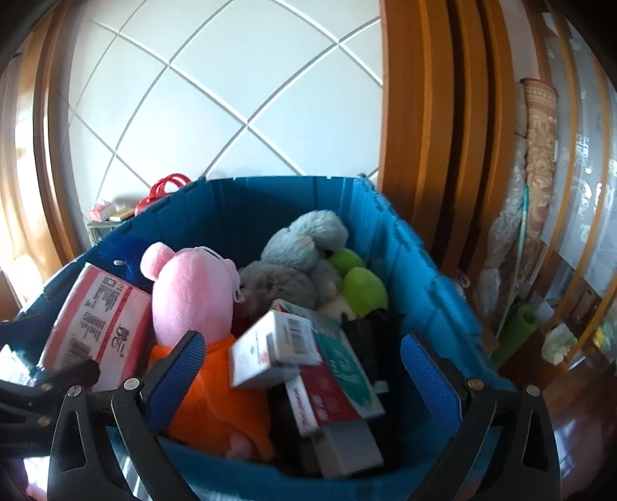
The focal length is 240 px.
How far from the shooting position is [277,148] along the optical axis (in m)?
0.695

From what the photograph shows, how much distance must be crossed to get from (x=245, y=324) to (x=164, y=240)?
0.893 feet

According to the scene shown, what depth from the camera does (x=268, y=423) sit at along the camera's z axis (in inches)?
5.34

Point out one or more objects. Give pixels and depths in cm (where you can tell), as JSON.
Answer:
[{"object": "grey plush", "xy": [297, 262], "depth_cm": 22.5}, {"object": "blue crate", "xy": [424, 270], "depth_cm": 17.6}, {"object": "pink-and-white tissue pack", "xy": [96, 324]}, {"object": "white medicine box", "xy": [270, 355], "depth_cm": 11.5}]

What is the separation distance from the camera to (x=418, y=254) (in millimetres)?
193

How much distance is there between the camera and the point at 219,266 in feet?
0.538

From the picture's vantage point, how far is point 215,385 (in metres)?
0.128

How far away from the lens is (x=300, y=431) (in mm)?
113

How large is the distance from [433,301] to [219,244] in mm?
527

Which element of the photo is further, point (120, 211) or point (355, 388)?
point (120, 211)

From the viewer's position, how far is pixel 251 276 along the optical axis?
0.231 metres

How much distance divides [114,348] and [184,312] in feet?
0.258

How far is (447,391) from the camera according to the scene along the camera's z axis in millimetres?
62

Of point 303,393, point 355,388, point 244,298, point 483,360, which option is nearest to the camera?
point 483,360

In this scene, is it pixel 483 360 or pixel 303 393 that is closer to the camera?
pixel 483 360

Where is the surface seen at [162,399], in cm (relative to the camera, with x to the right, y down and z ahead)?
(-5.0, 4.9, 6.2)

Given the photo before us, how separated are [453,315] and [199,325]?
0.539ft

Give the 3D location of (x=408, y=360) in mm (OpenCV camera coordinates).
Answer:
(49, 47, 98)
